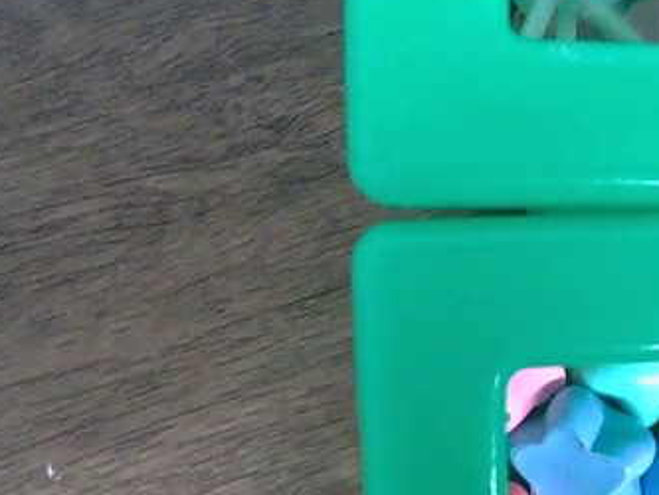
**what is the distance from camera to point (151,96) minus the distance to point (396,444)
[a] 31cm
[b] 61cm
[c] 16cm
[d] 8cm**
d

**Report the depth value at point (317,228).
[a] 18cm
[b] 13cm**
b

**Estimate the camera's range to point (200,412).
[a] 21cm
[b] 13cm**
b

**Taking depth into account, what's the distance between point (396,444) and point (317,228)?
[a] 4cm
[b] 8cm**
b

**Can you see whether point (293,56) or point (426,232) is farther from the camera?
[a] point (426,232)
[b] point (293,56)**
b

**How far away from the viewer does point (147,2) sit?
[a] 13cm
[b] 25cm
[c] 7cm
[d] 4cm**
a

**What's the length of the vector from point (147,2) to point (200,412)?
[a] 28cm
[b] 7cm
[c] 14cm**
b

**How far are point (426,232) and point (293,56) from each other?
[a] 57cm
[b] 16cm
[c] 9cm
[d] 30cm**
c

